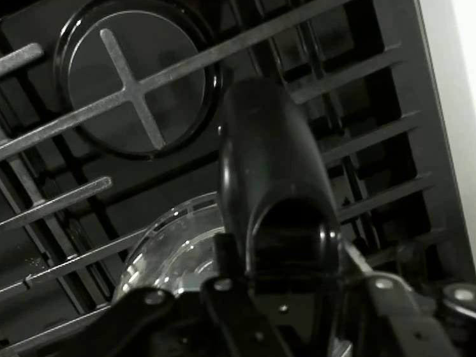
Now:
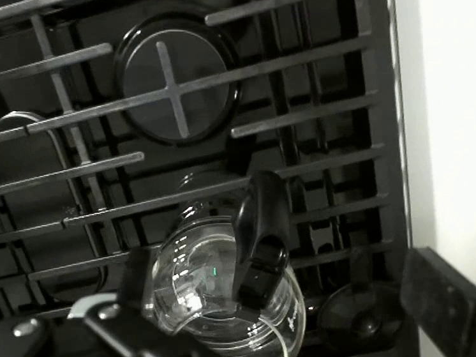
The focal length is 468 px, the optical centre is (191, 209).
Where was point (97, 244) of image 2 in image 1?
[79, 297]
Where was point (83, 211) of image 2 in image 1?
[52, 259]
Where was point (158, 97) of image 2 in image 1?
[115, 102]
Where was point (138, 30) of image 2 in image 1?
[78, 20]
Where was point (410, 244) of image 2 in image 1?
[464, 228]
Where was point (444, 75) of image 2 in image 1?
out of view
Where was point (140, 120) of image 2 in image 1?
[99, 135]
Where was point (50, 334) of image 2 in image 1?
on the gripper
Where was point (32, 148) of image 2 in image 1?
out of view
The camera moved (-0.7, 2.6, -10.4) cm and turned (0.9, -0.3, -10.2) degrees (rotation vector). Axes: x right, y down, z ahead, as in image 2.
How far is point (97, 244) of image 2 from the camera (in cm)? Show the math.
Match in image 1: (79, 297)
Lens distortion: small
With the camera's turn undone = (79, 297) rotated by (-0.9, 0.3, 10.2) degrees = (67, 283)
Shift in y = 283 - 244 = 39 px
Pixels from centre = 283 - 209 = 74 px
Depth = (focal length * move down - pixels from centre * move ahead) / shift = (468 * 2.6 - 74 * (-10.4)) / 39 = (1216.8 - (-769.6)) / 39 = 1986.4 / 39 = 50.9 cm
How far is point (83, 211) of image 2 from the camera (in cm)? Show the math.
Match in image 1: (52, 259)
Lens distortion: small
With the camera's turn undone = (52, 259) rotated by (-0.9, 0.3, 10.2) degrees = (47, 241)
Shift in x = 47 - 83 = -36 px
Pixels from centre = 47 - 191 = -144 px
Depth = (focal length * move right - pixels from centre * move ahead) / shift = (468 * (-0.7) - (-144) * (-10.4)) / (-36) = (-327.6 - 1497.6) / (-36) = -1825.2 / (-36) = 50.7 cm
